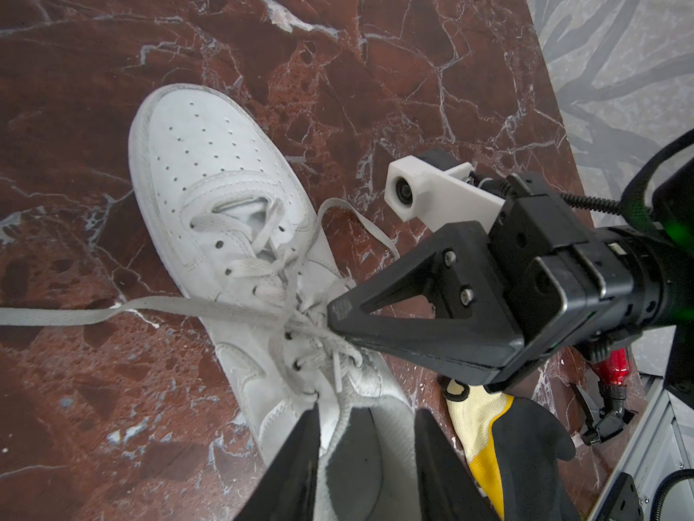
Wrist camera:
[request] Which is the far one, the spot at column 133, row 27 or the spot at column 332, row 396?
[reply] the spot at column 133, row 27
[request] Distance of the spot at column 237, row 229 from camera < 90 millimetres?
[reply] no
[request] Going by depth from the camera, is the spot at column 37, row 364 the nearer one relative to the spot at column 411, row 257?
[reply] no
[request] How far back from the lens is the spot at column 52, row 95? Roughly is fine. Don't use digits.
[reply] one hundred eighty-three millimetres
[request] how about the spot at column 341, row 359, is it farther than 90 millimetres from the camera
[reply] yes
[request] How far is the spot at column 411, row 257 located from the spot at column 37, row 364? Roughly is fine. Don't use digits.
[reply] two hundred three millimetres
